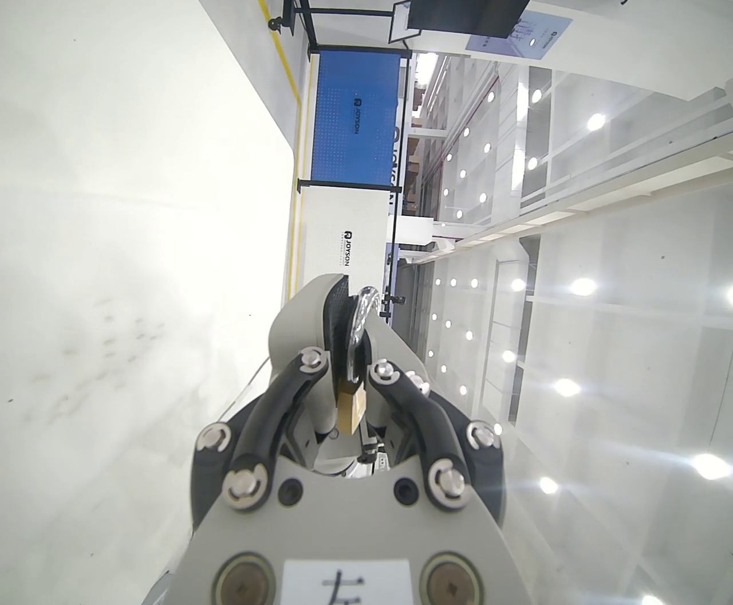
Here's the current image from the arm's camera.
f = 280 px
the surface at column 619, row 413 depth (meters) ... 3.07
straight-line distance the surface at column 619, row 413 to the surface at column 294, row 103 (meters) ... 4.90
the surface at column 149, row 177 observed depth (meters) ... 0.21
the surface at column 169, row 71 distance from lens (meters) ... 0.21
